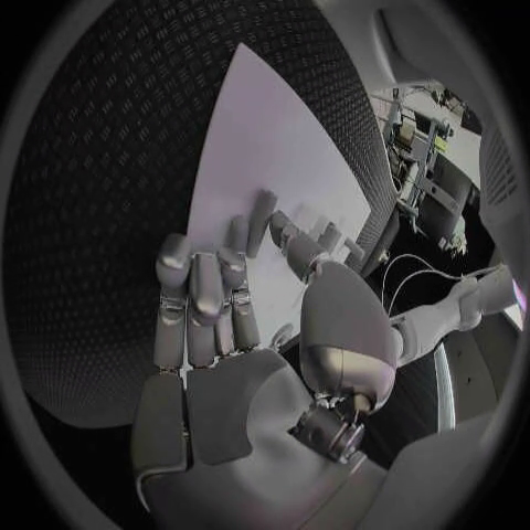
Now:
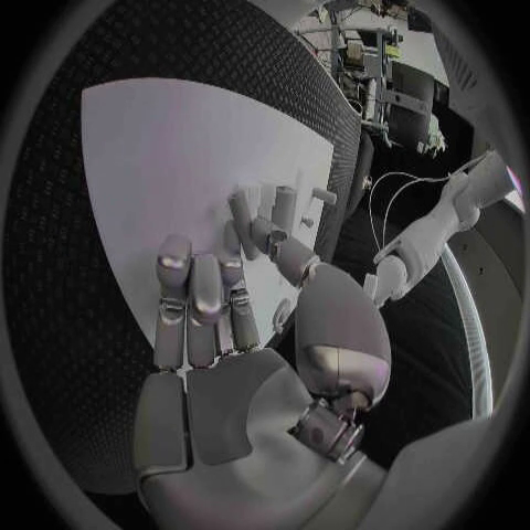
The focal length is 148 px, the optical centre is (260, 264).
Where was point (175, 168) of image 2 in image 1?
[269, 156]
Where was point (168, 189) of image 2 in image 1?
[258, 168]
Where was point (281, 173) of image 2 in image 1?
[329, 210]
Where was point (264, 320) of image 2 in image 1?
[267, 333]
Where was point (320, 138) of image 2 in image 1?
[361, 194]
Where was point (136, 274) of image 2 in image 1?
[201, 217]
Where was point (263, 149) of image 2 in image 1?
[325, 183]
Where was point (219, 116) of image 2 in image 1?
[308, 139]
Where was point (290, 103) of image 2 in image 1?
[352, 158]
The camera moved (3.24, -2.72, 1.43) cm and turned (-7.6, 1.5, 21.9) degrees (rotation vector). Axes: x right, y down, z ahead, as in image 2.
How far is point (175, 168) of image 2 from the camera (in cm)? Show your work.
Match in image 1: (269, 156)
Lens distortion: too large to triangulate
Estimated depth ~ 8.1 cm
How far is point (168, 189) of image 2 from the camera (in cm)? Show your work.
Match in image 1: (258, 168)
Lens distortion: too large to triangulate
Estimated depth ~ 8.3 cm
